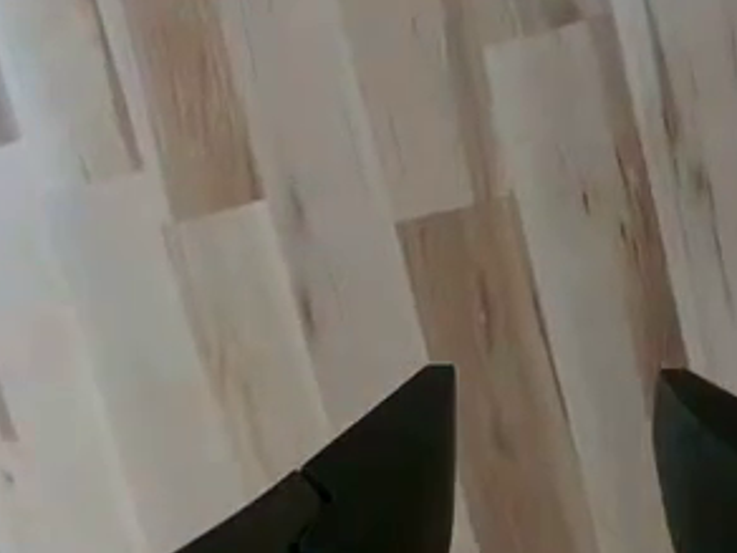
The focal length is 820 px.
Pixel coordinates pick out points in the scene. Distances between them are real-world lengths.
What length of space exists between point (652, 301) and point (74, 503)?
245mm

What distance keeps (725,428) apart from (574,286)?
0.630 feet

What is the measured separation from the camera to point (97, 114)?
0.317 metres

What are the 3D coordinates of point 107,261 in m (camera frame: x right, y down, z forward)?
(-0.097, -0.006, 0.326)

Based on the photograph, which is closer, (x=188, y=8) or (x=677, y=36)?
(x=677, y=36)

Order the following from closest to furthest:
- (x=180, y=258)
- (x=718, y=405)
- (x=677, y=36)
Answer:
1. (x=718, y=405)
2. (x=677, y=36)
3. (x=180, y=258)

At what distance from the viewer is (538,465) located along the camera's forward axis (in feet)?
0.933

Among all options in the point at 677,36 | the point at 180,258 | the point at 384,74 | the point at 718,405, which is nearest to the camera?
the point at 718,405

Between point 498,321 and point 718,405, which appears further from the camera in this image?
point 498,321

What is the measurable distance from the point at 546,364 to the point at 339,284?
7.9cm

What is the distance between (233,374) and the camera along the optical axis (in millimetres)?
317

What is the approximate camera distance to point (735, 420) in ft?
0.273

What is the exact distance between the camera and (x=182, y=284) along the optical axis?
317 millimetres

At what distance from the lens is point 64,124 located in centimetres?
32.2

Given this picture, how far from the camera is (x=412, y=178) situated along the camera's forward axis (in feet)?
0.925

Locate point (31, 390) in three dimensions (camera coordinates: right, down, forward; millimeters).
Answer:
(-133, 45, 347)

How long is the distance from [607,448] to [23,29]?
261mm

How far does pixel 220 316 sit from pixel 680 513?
242 millimetres

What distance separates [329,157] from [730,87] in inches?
5.35

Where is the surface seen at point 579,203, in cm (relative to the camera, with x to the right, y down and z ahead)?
(7.0, -2.4, 26.5)

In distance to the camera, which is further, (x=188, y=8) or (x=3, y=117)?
(x=3, y=117)

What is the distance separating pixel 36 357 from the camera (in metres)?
0.344

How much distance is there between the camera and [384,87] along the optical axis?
28.0 centimetres
